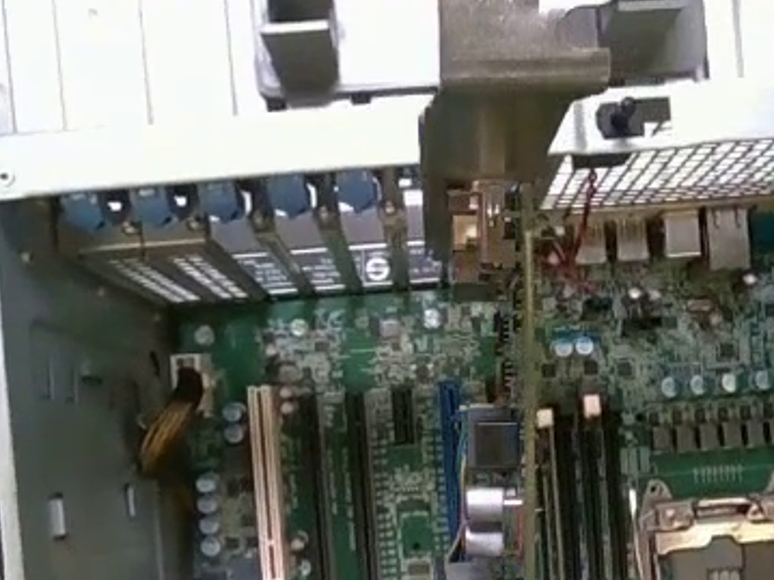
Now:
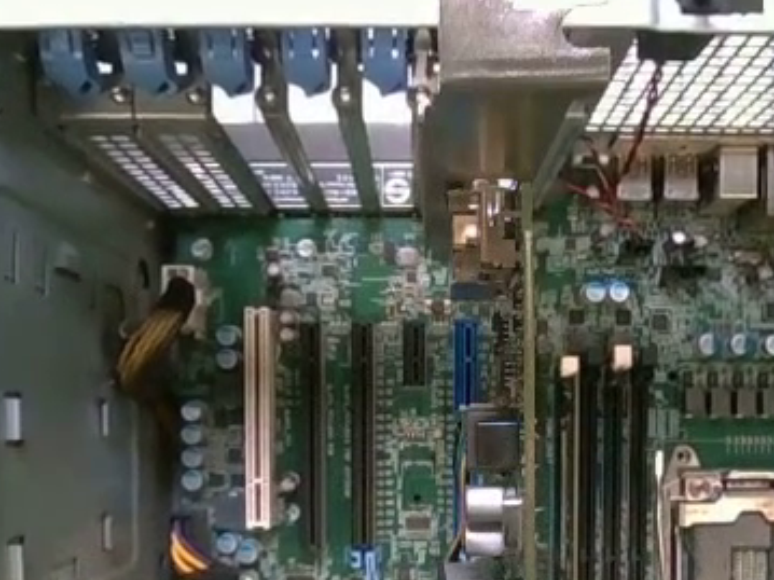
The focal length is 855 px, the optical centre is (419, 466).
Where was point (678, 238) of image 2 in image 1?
[633, 293]
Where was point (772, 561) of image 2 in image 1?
[745, 579]
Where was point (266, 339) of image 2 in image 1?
[268, 413]
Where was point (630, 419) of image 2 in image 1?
[604, 459]
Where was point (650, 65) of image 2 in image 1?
[583, 170]
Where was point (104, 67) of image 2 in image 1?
[115, 206]
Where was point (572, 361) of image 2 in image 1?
[546, 413]
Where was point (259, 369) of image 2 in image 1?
[264, 441]
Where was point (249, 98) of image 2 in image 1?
[241, 221]
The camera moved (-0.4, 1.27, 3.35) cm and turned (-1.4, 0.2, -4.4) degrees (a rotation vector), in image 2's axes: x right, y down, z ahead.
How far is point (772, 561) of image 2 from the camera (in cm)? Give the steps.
Match in image 1: (745, 579)
Lens distortion: small
Without the rotation = (745, 579) rotated by (1.4, -0.2, 4.4) degrees = (732, 582)
Shift in x = 732 - 772 = -40 px
Pixels from centre = 732 - 419 = 313 px
Depth = (focal length * move right - pixels from centre * move ahead) / shift = (855 * (-0.4) - 313 * 3.35) / (-40) = (-342 - 1048.55) / (-40) = -1390.55 / (-40) = 34.8 cm
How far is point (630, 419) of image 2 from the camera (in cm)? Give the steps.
Match in image 1: (604, 459)
Lens distortion: small
Without the rotation = (604, 459) rotated by (1.4, -0.2, 4.4) degrees = (602, 452)
Shift in y = 452 - 419 = 33 px
Pixels from centre = 452 - 466 = -14 px
Depth = (focal length * move down - pixels from centre * move ahead) / shift = (855 * 1.27 - (-14) * 3.35) / 33 = (1085.85 - (-46.9)) / 33 = 1132.75 / 33 = 34.3 cm
